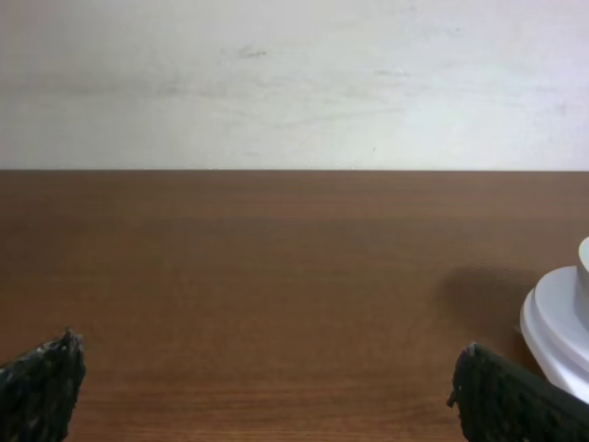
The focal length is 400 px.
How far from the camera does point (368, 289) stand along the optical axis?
0.38 meters

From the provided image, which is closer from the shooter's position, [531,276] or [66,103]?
[531,276]

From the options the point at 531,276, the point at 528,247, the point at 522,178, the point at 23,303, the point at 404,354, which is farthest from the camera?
the point at 522,178

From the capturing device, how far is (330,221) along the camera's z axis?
49.1 centimetres

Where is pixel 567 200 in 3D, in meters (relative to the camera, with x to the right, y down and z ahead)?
(0.372, -0.028, 0.558)

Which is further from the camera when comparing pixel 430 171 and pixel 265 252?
pixel 430 171

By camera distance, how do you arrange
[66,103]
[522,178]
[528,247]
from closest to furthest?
1. [528,247]
2. [66,103]
3. [522,178]

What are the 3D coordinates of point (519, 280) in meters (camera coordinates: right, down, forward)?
(0.221, 0.059, 0.400)

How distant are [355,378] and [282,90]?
16.25 inches

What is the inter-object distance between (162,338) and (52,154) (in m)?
0.43

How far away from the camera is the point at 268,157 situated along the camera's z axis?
0.62 m

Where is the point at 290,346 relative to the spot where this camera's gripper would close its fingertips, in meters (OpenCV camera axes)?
(0.002, 0.066, 0.223)

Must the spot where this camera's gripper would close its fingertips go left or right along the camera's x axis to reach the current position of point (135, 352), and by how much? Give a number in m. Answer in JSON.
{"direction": "left", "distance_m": 0.119}

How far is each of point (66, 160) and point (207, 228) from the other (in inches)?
12.04

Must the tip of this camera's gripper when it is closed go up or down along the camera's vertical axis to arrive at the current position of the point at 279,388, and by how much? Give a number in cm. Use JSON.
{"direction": "down", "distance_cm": 8.6}

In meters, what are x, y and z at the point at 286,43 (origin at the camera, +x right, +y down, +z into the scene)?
(-0.011, -0.240, 0.538)

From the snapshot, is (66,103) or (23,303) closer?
(23,303)

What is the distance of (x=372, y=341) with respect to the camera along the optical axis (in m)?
0.33

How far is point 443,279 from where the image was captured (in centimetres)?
39.8

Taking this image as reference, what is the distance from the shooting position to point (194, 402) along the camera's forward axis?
0.890 feet

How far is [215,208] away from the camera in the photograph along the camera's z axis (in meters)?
0.51

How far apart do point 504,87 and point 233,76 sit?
38.5 cm

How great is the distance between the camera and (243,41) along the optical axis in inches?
21.01

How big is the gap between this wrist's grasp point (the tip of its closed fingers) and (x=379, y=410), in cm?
21.1

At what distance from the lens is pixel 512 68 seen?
1.849 ft

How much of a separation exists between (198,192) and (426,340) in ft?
1.17

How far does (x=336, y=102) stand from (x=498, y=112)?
0.784ft
